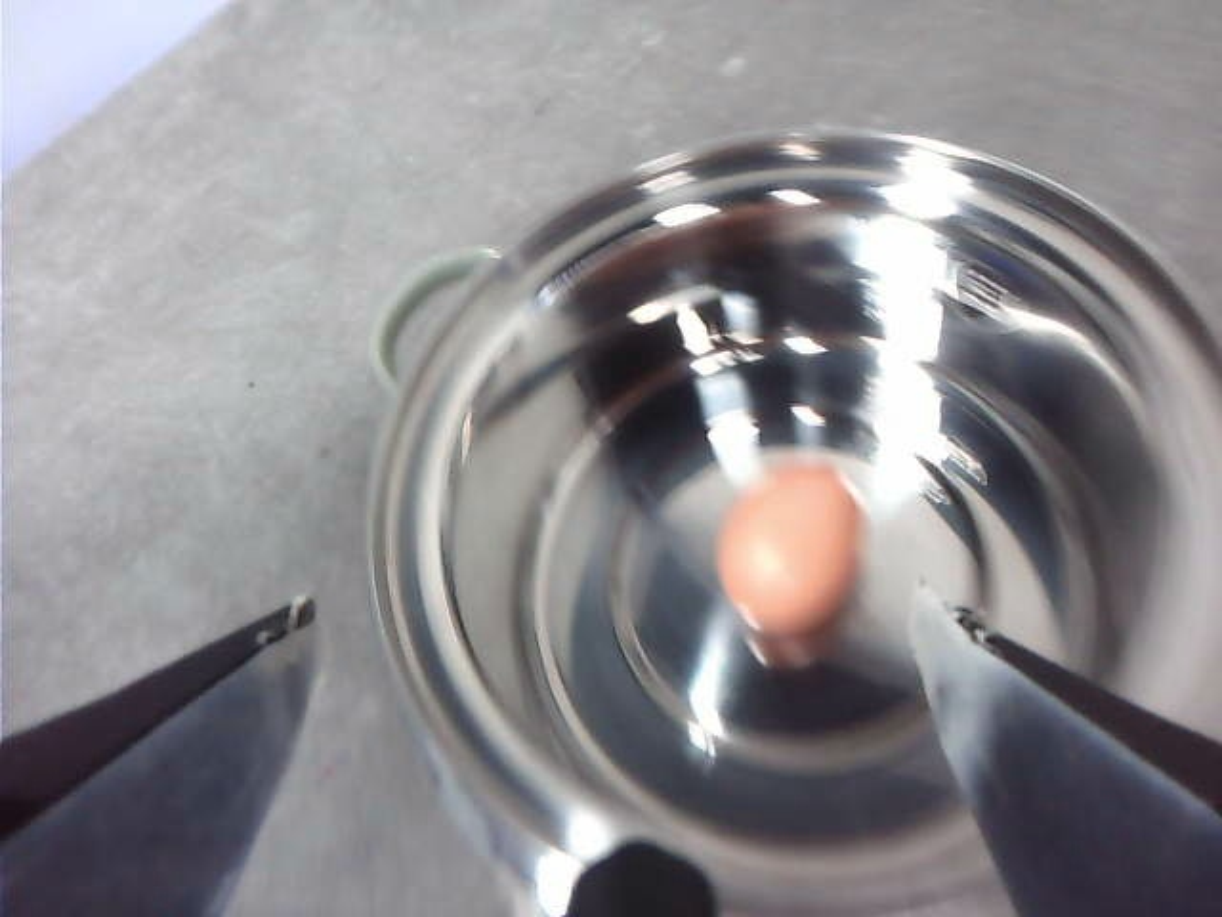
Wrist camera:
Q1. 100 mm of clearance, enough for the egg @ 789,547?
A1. Yes.

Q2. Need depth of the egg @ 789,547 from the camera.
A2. I'd estimate 271 mm.

